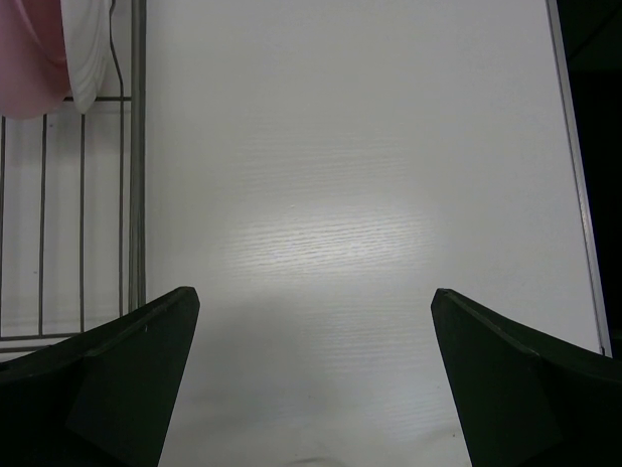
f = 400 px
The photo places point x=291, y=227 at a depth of 356 mm.
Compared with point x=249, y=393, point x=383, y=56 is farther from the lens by 53 mm.
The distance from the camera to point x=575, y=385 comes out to 67 mm.
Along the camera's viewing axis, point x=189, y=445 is 325 mm out.
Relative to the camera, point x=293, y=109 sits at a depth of 370 mm.
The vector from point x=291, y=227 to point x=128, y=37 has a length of 226 mm.
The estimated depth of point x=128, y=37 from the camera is 359 mm.
